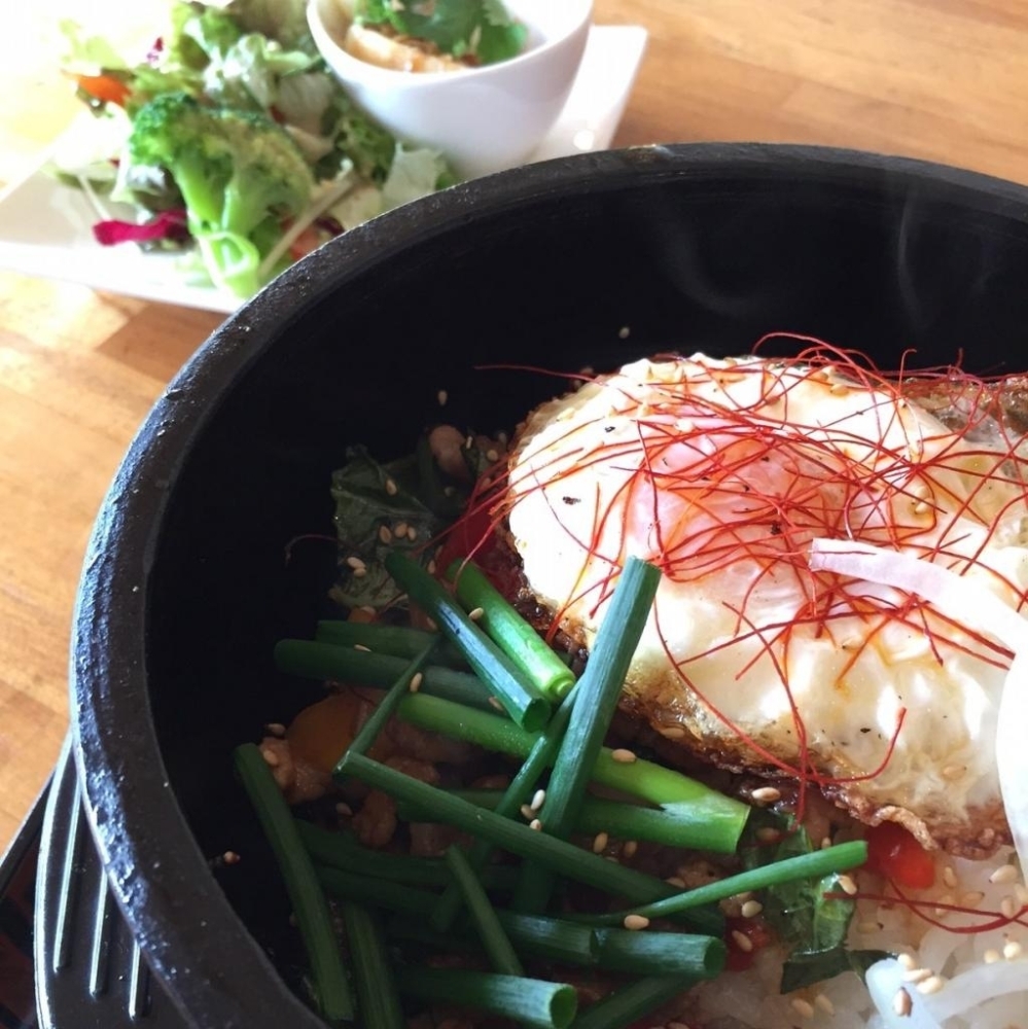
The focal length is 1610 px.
How far apart are the chopped green onion at 522,840 and the broccoli floret at 225,179 in real space, point to point in mm? -> Approximately 184 millimeters.
Let me know the depth of the chopped green onion at 522,840. (in mm) -> Approximately 226 millimeters.
What is the distance between the camera and the broccoli floret in mm? -> Approximately 351 millimeters.
which one is more distant the spot at 533,258 or the spot at 520,841 -> The spot at 533,258.
quick q: the spot at 873,293 under 640 millimeters from the cam? -> Yes.
Give me the direct distance from the spot at 533,258 to the spot at 873,293. (in mm) -> Approximately 61 millimeters.
How far away from the viewer does the spot at 606,174 sit in mm? -> Approximately 264 millimeters.
